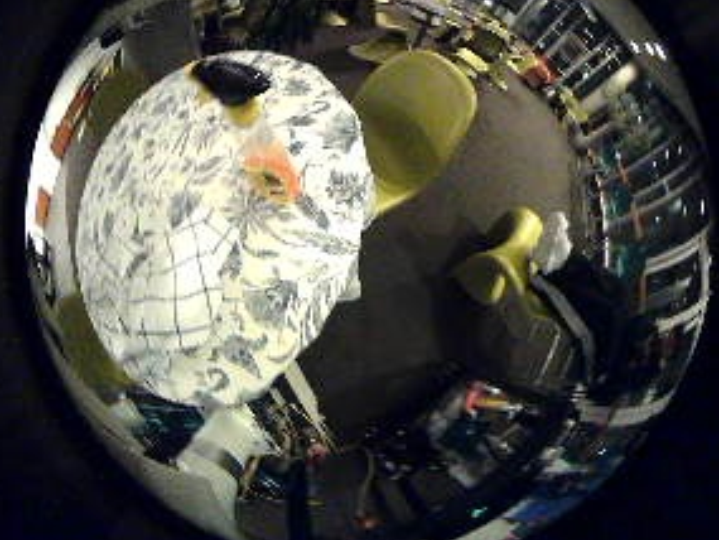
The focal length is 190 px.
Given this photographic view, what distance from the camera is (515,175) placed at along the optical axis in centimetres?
152.1

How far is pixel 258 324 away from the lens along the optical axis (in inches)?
11.22

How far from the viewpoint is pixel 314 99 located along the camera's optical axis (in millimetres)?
317

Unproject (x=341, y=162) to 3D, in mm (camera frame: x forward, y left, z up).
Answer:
(322, 36, 201)

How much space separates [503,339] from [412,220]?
127.9 cm

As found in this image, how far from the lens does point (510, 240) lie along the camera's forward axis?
0.80m

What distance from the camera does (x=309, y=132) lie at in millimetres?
313

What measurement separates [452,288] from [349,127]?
124.6cm

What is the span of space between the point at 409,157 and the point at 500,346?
1644mm

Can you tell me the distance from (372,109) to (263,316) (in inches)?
31.09

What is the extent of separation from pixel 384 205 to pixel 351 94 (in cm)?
142.8

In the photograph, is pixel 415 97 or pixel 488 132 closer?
pixel 415 97

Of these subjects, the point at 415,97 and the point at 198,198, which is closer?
the point at 198,198

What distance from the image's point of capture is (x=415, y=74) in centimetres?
40.6

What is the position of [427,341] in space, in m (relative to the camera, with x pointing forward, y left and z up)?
(1.204, -0.438, -0.489)

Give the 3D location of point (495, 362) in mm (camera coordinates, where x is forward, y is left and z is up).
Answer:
(1311, -1097, -828)

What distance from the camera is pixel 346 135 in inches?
12.87

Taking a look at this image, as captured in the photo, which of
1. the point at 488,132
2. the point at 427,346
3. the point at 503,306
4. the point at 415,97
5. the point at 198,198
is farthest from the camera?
the point at 488,132

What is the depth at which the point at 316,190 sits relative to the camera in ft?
1.02

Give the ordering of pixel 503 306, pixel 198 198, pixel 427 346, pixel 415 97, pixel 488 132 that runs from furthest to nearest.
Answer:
pixel 488 132 → pixel 503 306 → pixel 427 346 → pixel 415 97 → pixel 198 198

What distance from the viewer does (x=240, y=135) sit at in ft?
0.46

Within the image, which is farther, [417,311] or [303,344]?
[417,311]

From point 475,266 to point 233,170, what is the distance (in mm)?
1321
